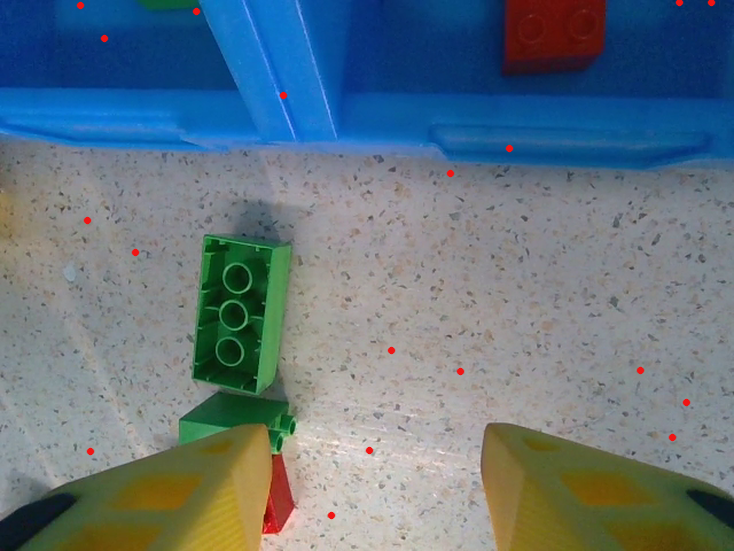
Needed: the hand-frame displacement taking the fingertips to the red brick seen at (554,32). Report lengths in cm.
Go 6.0 cm to the right, 8.1 cm up and 10.3 cm forward.
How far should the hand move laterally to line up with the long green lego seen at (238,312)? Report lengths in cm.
It comes to 5.8 cm to the left.
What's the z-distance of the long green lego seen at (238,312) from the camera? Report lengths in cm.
Roughly 19.6 cm from the viewpoint.
